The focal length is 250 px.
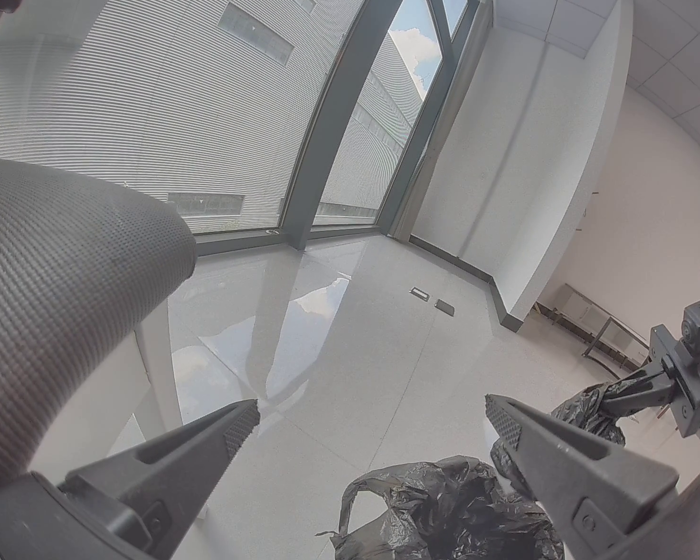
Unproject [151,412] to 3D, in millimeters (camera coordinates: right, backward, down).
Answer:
(-128, -120, 84)

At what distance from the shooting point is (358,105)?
133.0cm

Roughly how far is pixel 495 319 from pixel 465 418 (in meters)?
1.107

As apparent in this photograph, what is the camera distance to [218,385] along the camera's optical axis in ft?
1.562

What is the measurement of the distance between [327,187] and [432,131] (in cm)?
145.4

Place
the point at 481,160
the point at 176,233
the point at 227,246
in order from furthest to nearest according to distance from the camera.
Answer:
the point at 481,160
the point at 227,246
the point at 176,233

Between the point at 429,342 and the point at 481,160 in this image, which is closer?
the point at 429,342

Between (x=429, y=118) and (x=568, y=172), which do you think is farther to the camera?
(x=429, y=118)

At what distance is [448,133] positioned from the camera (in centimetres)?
217.8

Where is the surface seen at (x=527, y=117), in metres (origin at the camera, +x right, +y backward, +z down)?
(1.858, -1.912, -1.737)

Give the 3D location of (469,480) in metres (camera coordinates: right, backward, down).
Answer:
(0.141, -0.225, 0.244)

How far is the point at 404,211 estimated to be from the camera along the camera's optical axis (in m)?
2.474

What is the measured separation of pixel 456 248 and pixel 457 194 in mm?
602

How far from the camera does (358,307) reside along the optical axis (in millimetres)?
1012

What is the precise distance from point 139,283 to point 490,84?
3301 mm

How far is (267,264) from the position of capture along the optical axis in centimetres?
104.2

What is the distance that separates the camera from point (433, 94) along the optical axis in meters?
2.026

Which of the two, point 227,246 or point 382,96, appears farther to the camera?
point 382,96

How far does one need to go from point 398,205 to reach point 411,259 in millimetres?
706

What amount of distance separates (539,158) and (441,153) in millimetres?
1065

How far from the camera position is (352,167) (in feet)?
5.482

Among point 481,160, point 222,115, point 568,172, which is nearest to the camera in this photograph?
point 222,115

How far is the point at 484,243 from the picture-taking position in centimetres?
247.1
